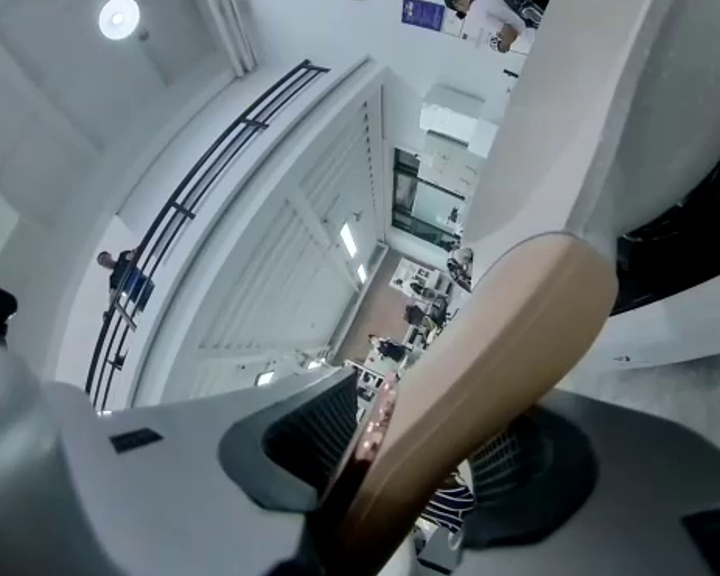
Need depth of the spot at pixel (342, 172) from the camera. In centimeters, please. 306.9 cm
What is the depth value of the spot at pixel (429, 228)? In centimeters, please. 457.8 cm
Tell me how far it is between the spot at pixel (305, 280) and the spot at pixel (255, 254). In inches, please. 55.4 in
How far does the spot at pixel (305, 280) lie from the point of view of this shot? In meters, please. 3.728 m
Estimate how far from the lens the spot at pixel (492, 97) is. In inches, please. 67.5 in
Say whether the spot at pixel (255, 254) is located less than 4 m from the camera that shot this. yes
